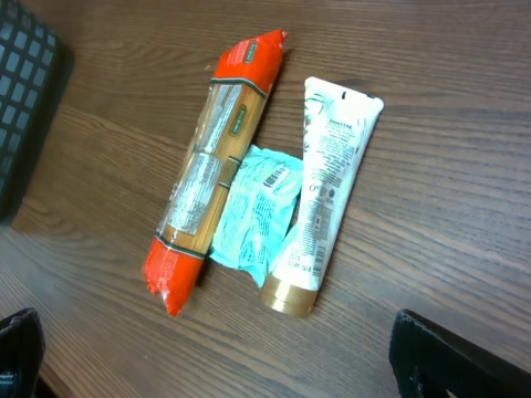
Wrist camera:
**Question:** If a scanner read this picture from top to bottom, which of the white tube or the teal packet seen at 266,187 would get scanned last?
**Answer:** The teal packet.

**Question:** From the camera's perspective, if the gripper moves sideways to knock the white tube aside, is the gripper side farthest from the white tube its left or right?
**Answer:** Left.

